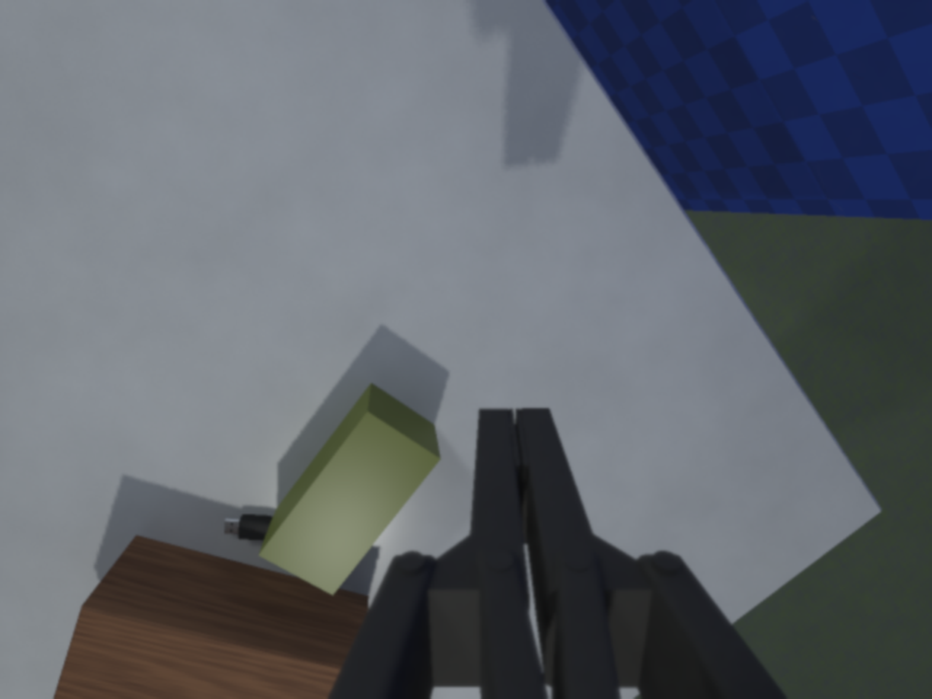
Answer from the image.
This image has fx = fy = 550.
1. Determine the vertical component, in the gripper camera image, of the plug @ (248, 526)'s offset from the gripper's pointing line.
Target offset 0.093 meters down.
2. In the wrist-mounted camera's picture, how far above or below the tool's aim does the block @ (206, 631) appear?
Shift 0.111 meters down to line up.
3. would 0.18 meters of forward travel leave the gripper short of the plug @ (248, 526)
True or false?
false
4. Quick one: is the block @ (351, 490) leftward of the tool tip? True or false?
true
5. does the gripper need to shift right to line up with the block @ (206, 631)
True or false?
false
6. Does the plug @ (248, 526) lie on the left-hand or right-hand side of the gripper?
From what I can see, left.
